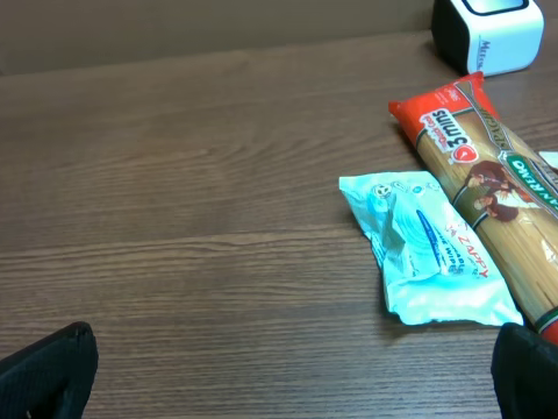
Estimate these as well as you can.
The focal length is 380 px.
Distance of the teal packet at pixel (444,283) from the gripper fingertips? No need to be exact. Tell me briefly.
roughly 7 in
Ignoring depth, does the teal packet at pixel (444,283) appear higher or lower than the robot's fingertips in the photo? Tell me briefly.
The teal packet at pixel (444,283) is higher in the photo.
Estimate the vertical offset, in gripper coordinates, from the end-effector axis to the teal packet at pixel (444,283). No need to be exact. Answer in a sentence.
The gripper should go 3 in down.
